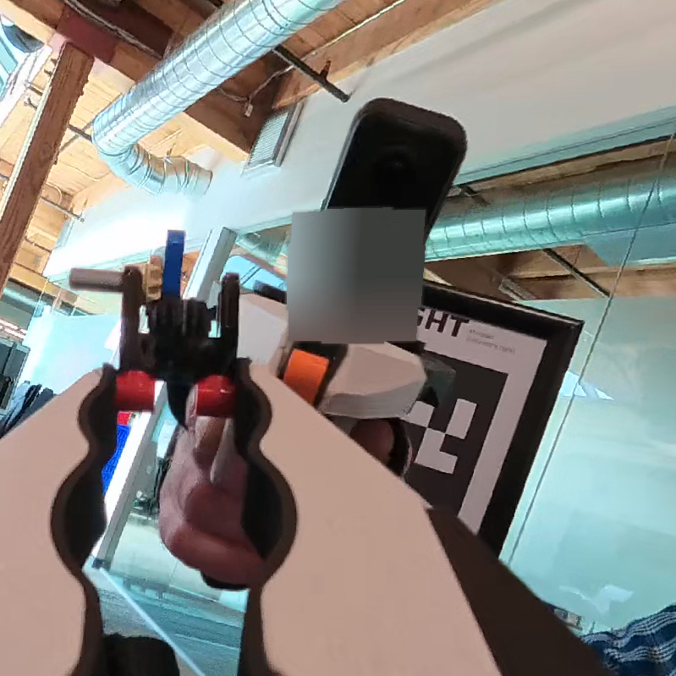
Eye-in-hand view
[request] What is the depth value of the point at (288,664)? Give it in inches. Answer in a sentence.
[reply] The range from the camera to the point at (288,664) is 2.7 in.
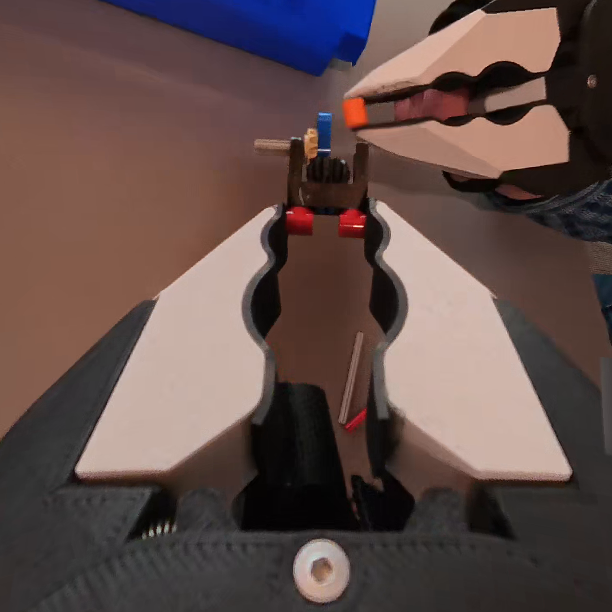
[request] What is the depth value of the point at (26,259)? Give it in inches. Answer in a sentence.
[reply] The range from the camera to the point at (26,259) is 9.4 in.
